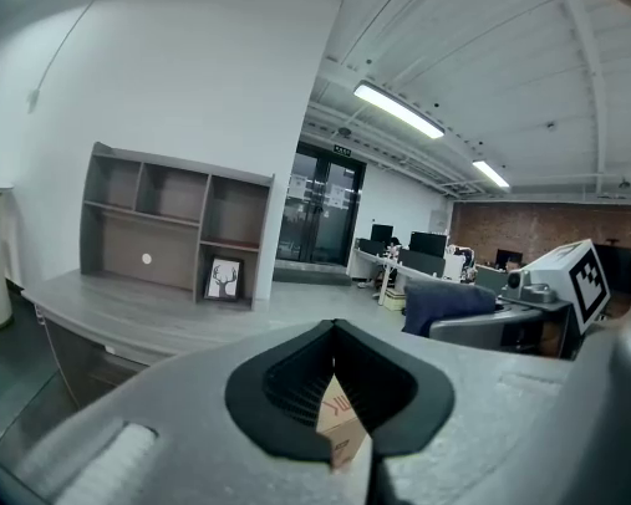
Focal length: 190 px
[request] Out of the surface at (x=427, y=139) and the surface at (x=357, y=62), which one is the farther away? Answer in a sentence.
[reply] When the surface at (x=427, y=139) and the surface at (x=357, y=62) are compared by camera distance, the farther is the surface at (x=427, y=139).
[request] camera to the surface at (x=284, y=256) distance pls
Answer in a sentence.
[reply] From the viewpoint of this photo, the surface at (x=284, y=256) is 3.64 metres away.
[request] What's the range from the camera to the surface at (x=439, y=207)? Answer in a sentence.
[reply] The distance from the camera to the surface at (x=439, y=207) is 4.55 metres.
[request] Distance of the surface at (x=300, y=183) relative to the surface at (x=265, y=291)? Answer in a sentence.
[reply] Between the surface at (x=265, y=291) and the surface at (x=300, y=183), the distance is 2.88 metres.
[request] Let me know the depth of the surface at (x=300, y=183). Answer in a sentence.
[reply] From the viewpoint of this photo, the surface at (x=300, y=183) is 3.43 metres away.
[request] The surface at (x=173, y=184) is how far from the camera? Answer in a sentence.
[reply] From the lens, the surface at (x=173, y=184) is about 0.75 metres away.
[request] More than 2 metres between the camera and the surface at (x=265, y=291)? True or false?
[reply] false
